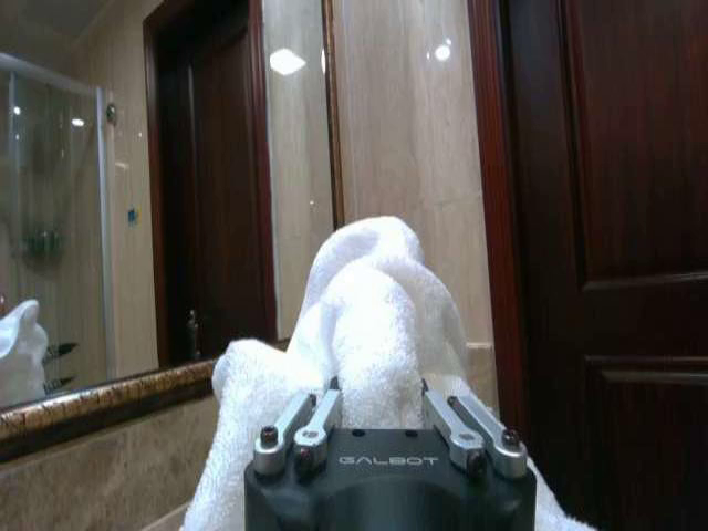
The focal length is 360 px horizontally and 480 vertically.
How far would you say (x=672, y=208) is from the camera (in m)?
0.798

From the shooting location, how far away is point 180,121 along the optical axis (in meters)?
1.718

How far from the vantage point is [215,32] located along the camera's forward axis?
1.591 meters

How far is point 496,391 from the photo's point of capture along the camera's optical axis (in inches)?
34.84

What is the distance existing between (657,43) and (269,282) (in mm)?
1177

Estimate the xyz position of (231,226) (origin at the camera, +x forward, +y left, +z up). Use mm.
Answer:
(1525, 537, 138)

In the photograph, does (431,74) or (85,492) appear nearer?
(85,492)

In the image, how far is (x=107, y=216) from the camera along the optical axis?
6.055 feet

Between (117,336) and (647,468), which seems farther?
(117,336)

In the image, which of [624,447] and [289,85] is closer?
[624,447]

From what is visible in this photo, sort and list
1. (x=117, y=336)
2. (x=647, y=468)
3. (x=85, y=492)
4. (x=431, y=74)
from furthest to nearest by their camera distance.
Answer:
1. (x=117, y=336)
2. (x=431, y=74)
3. (x=647, y=468)
4. (x=85, y=492)

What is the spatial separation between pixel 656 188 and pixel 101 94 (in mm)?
2387

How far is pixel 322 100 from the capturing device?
1202 millimetres

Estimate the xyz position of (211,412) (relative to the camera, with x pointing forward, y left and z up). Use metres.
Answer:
(0.643, 0.262, -0.190)

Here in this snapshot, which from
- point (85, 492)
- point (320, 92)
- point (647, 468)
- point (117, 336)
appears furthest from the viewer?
point (117, 336)

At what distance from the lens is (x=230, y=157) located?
1534 millimetres

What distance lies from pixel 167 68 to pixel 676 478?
2142 millimetres

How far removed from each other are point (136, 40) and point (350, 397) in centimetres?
208.8

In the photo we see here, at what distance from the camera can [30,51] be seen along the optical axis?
1759 mm

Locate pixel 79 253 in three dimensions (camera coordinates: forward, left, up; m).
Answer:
(1.967, 1.529, 0.065)

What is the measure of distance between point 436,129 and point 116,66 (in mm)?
1760

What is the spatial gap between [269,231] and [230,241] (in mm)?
316

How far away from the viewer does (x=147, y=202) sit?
5.559 feet
